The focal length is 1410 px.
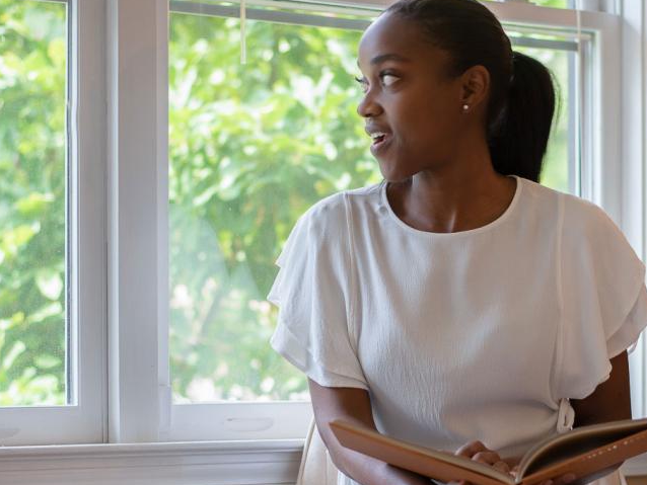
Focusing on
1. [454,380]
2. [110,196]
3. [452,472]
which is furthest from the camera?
[110,196]

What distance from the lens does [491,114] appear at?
217 centimetres

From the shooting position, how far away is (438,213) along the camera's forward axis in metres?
2.11

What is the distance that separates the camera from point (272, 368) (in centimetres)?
250

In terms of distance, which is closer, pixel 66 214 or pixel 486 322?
pixel 486 322

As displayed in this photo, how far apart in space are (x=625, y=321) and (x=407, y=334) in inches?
13.1

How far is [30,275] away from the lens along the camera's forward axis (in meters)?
2.35

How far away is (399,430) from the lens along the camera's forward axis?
2.03 meters

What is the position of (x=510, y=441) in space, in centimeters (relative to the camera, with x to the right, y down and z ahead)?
(27, 28, 199)

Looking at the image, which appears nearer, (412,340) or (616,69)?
(412,340)

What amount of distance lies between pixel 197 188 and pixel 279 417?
0.42m

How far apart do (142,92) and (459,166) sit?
58 cm

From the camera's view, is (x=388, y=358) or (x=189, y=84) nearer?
(x=388, y=358)

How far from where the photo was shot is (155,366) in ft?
7.72

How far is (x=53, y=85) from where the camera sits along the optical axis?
239 centimetres

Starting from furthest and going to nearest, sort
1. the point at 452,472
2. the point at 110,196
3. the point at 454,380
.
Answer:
the point at 110,196
the point at 454,380
the point at 452,472

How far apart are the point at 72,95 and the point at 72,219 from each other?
0.67 feet

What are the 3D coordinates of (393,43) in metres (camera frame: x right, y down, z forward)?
(0.10, -0.29, 2.06)

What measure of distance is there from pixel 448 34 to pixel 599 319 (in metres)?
0.47

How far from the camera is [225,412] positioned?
244 centimetres

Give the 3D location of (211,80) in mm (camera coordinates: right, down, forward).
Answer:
(-192, -279, 2485)

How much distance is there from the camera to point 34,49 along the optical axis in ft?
7.82

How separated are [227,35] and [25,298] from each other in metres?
0.58
